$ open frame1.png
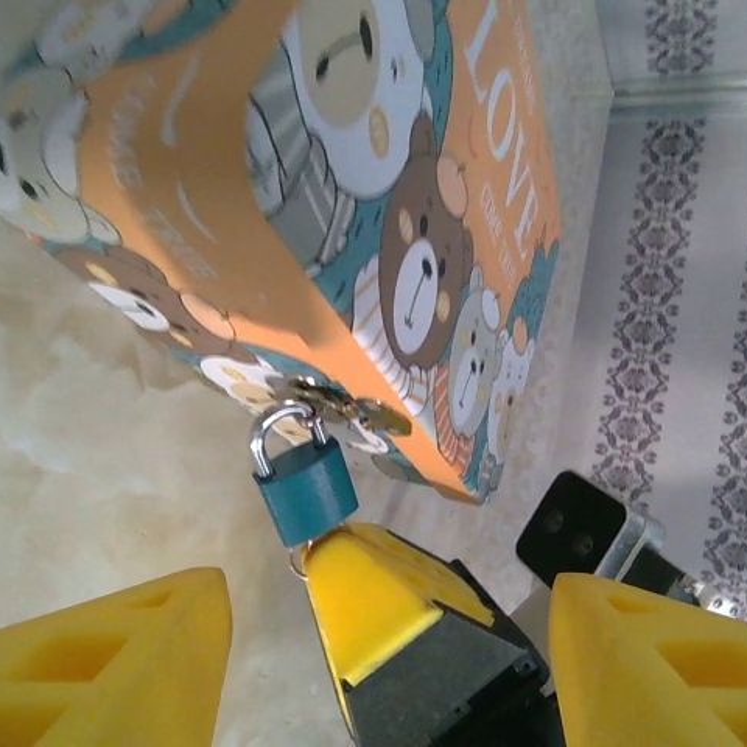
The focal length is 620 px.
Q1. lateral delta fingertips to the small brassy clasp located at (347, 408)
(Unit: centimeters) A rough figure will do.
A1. Left: 1cm.

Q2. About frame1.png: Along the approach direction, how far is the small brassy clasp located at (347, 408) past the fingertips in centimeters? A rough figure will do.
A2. About 7cm.

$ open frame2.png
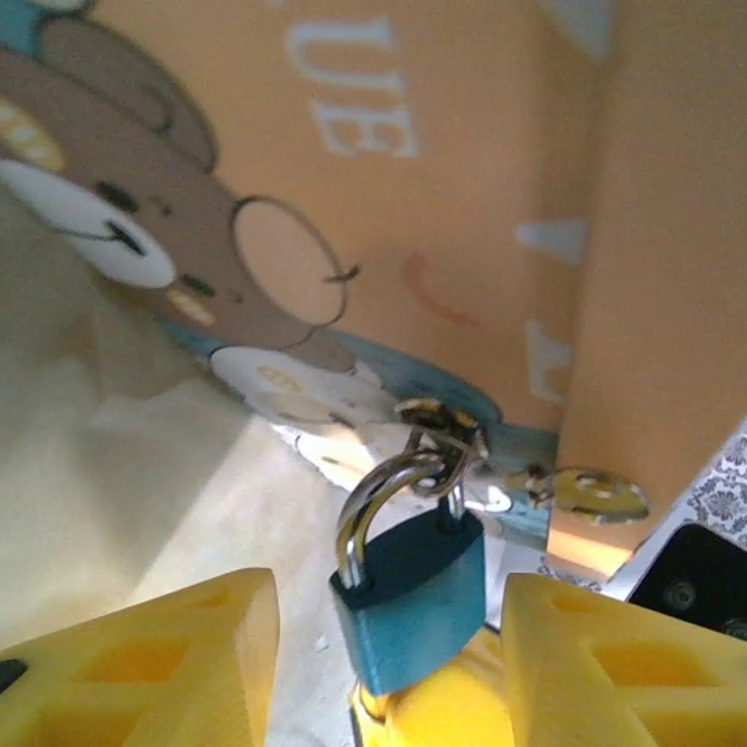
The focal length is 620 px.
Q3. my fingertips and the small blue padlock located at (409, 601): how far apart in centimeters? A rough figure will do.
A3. About 1cm.

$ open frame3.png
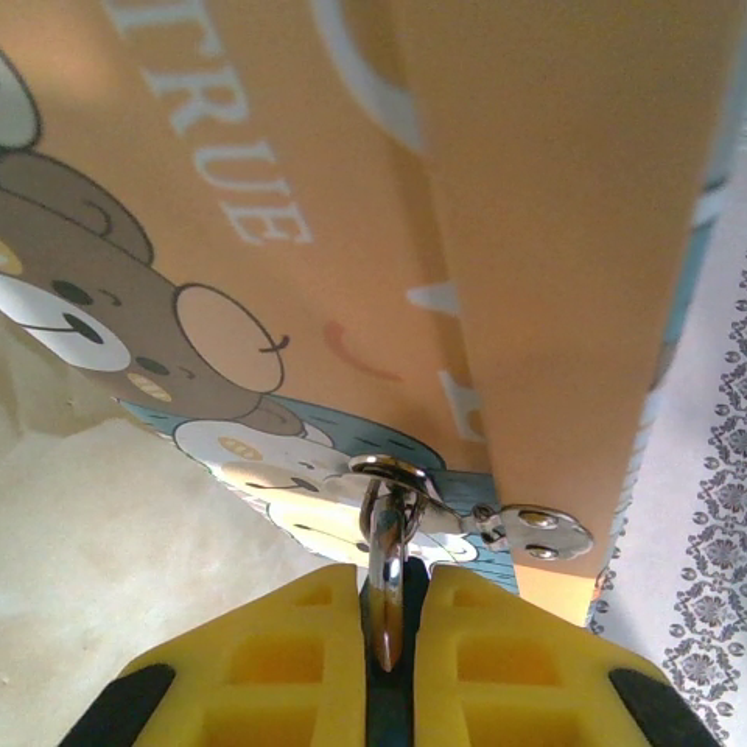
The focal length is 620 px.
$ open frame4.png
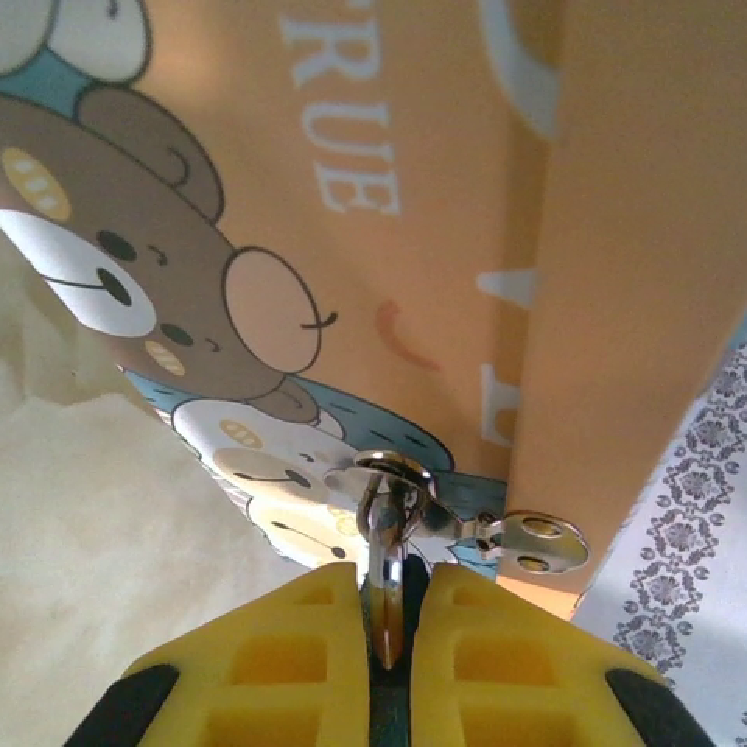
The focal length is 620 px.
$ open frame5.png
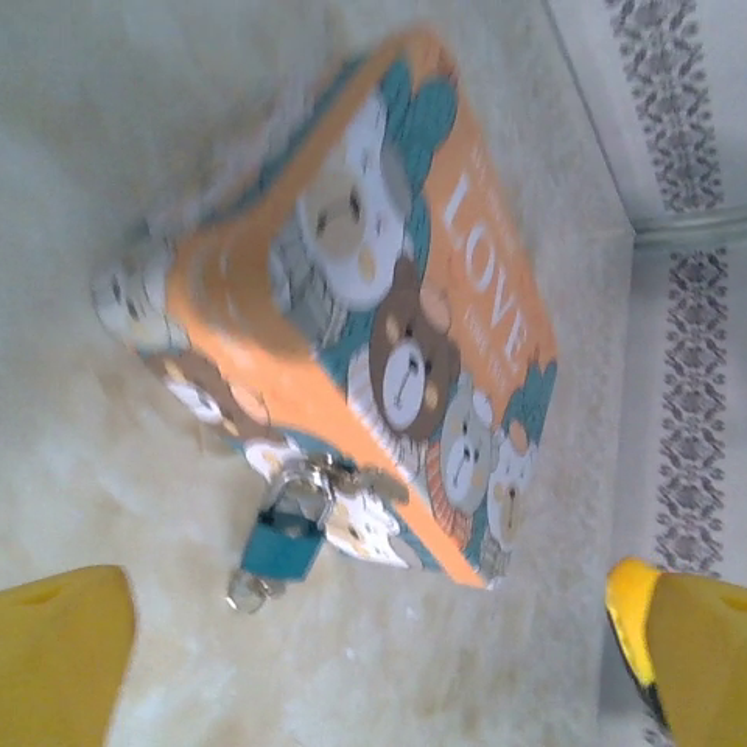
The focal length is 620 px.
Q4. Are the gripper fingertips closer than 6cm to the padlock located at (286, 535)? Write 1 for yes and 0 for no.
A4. 0

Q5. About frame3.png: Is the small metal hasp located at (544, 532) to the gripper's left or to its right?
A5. Right.

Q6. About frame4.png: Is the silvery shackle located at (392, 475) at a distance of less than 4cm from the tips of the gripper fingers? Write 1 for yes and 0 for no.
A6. 1

